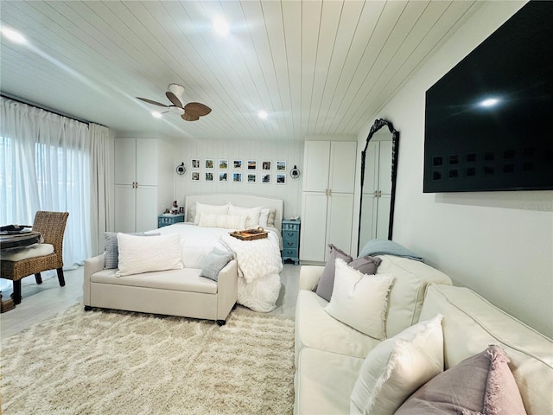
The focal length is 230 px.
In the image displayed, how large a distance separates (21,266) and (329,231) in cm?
428

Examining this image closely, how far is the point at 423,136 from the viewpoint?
188 cm

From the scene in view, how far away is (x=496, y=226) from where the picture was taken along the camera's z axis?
118 centimetres

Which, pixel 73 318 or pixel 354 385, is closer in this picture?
pixel 354 385

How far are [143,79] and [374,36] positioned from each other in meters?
2.17

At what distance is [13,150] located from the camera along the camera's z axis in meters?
3.02

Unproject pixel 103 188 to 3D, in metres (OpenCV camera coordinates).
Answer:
(-3.29, -0.35, 4.40)

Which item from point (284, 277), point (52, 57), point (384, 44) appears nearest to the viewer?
point (384, 44)

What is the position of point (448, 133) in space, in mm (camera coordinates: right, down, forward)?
(1091, -468, 1468)

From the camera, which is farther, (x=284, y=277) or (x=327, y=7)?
(x=284, y=277)

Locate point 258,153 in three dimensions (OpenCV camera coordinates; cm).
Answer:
(-38, -117, 501)

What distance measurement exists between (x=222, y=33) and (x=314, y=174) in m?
3.06

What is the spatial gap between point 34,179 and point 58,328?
90.4 inches

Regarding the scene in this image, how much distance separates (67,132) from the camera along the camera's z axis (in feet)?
12.3

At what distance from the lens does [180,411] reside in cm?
141

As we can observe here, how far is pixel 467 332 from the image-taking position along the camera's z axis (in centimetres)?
91

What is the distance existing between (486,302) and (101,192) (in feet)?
17.9

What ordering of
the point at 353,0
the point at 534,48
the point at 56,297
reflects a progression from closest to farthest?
the point at 534,48 → the point at 353,0 → the point at 56,297

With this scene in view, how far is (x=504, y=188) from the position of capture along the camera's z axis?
1076 mm

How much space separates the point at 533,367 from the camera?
2.24 ft

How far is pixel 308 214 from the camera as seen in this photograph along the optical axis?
4.46 m

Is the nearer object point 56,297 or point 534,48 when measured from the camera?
point 534,48

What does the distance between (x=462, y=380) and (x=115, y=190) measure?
5.67 metres
